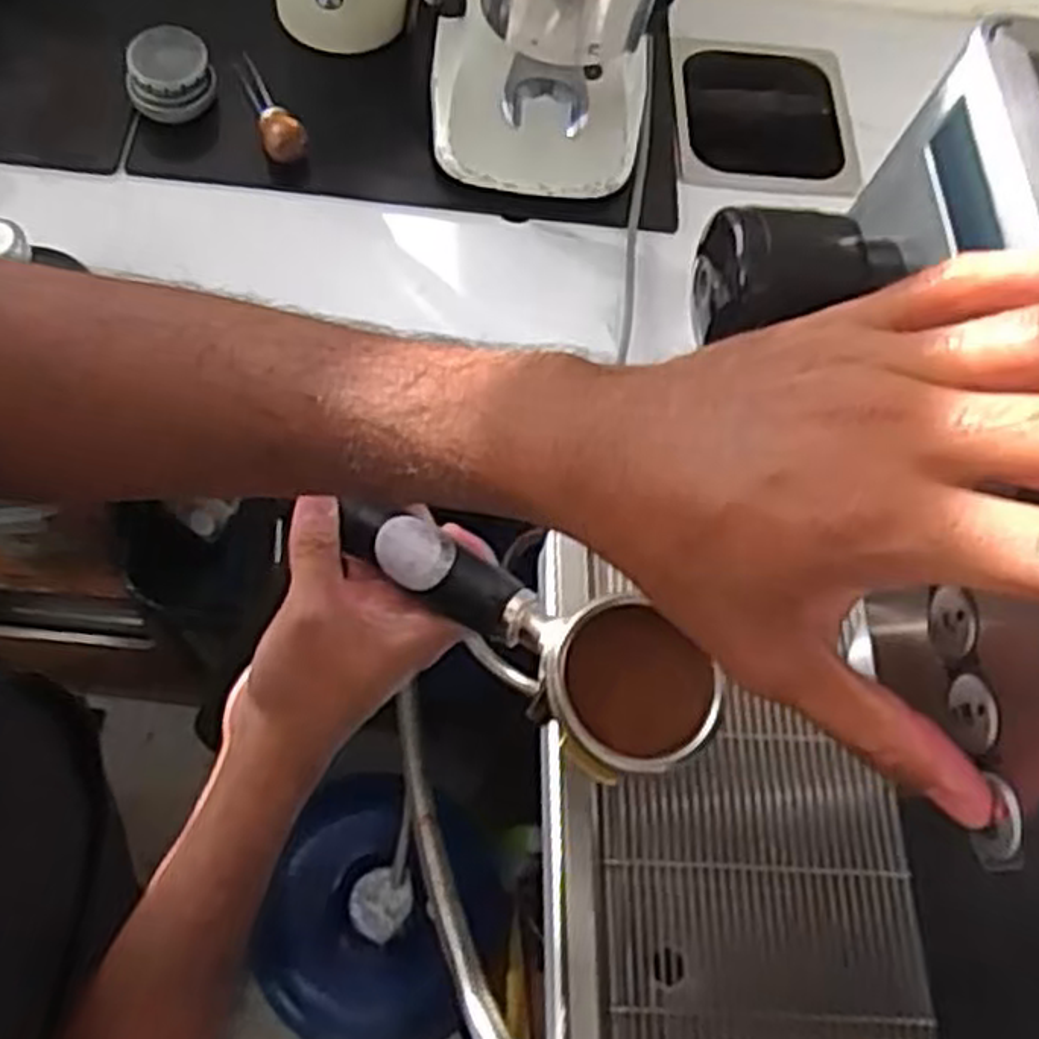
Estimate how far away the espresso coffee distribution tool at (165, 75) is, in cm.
82.4
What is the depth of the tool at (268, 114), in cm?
83.1
